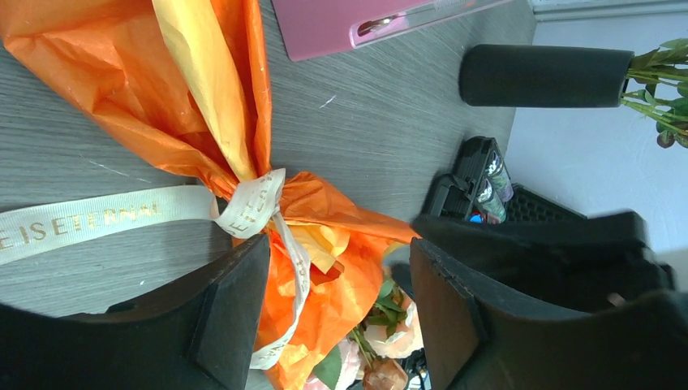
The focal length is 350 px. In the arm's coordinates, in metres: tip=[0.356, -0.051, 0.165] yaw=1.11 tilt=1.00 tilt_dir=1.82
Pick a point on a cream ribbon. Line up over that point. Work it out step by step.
Cream ribbon: at (44, 227)
Going straight down, the gripper lands at: (242, 206)
Gap right in the image ≈ -0.072 m
Gap up in the image ≈ -0.011 m
Image right, in the arm's axes = (cos(yaw), sin(yaw)) = (cos(1.11), sin(1.11)) = (0.445, 0.896)
Image up, in the arm's axes = (-sin(yaw), cos(yaw)) = (-0.896, 0.445)
Move = gap right × image right + gap up × image up = -0.072 × (0.445, 0.896) + (-0.011) × (-0.896, 0.445) = (-0.022, -0.069) m
New position = tip + move = (0.356, -0.051) + (-0.022, -0.069) = (0.334, -0.120) m
Length of the move = √((-0.022)² + (-0.069)²) = 0.072 m
Lined up already (within 0.02 m)? 0.072 ≥ 0.02, so no
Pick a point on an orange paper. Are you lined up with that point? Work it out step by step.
Orange paper: at (89, 45)
Going straight down, the gripper lands at: (242, 206)
Gap right in the image ≈ -0.044 m
Gap up in the image ≈ 0.082 m
Image right, in the arm's axes = (cos(yaw), sin(yaw)) = (cos(1.11), sin(1.11)) = (0.445, 0.896)
Image up, in the arm's axes = (-sin(yaw), cos(yaw)) = (-0.896, 0.445)
Move = gap right × image right + gap up × image up = -0.044 × (0.445, 0.896) + 0.082 × (-0.896, 0.445) = (-0.093, -0.003) m
New position = tip + move = (0.356, -0.051) + (-0.093, -0.003) = (0.263, -0.054) m
Length of the move = √((-0.093)² + (-0.003)²) = 0.093 m
Lined up (within 0.02 m)? 0.093 ≥ 0.02, so no
